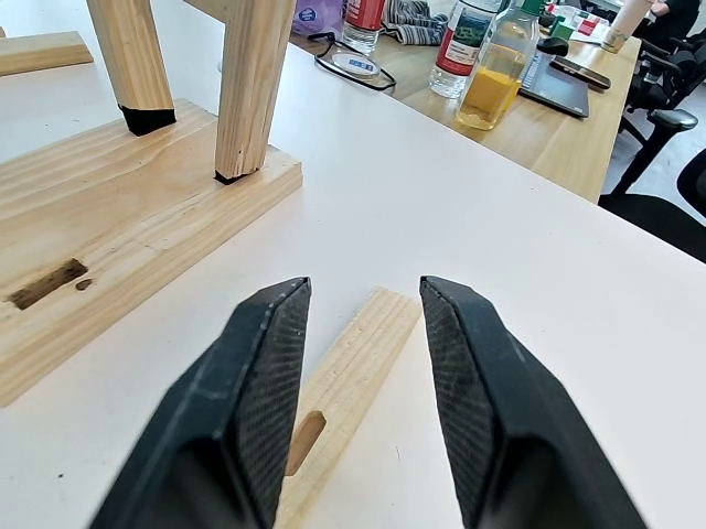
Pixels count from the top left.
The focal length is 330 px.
The distance between the lens and pixel (53, 213) is 0.209 meters.
Of pixel (148, 234) and pixel (520, 38), the camera is closer to pixel (148, 234).
From the look of it, pixel (387, 311) is 0.224 meters from the camera.
Pixel (266, 223) lies at roughly 0.277 meters from the camera.
Going straight from pixel (148, 234) to pixel (53, 213) covers 0.058 meters.
Measured from the camera, pixel (284, 192) is 0.298 meters away.
